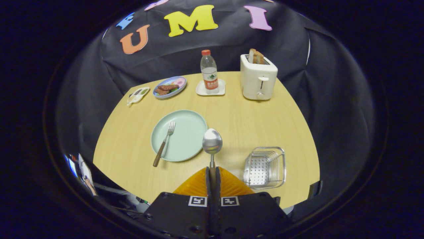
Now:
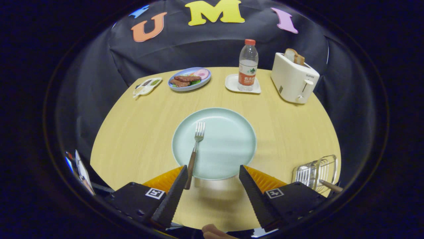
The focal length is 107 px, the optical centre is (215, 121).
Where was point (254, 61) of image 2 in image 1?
[214, 67]
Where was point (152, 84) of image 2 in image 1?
[142, 93]
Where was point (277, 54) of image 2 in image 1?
[241, 56]
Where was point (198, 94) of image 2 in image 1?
[175, 100]
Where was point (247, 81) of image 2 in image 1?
[210, 86]
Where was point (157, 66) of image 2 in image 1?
[146, 75]
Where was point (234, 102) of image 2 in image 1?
[200, 104]
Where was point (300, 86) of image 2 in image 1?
[257, 83]
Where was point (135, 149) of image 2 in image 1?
[129, 144]
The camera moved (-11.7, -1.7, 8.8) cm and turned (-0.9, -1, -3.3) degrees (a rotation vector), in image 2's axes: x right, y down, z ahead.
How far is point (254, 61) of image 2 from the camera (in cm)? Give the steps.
Same point in image 1: (214, 67)
Lens distortion: too large to triangulate
Depth by eye ≈ 26.6 cm
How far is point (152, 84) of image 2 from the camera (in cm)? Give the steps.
Same point in image 1: (142, 93)
Lens distortion: too large to triangulate
Depth by eye ≈ 47.3 cm
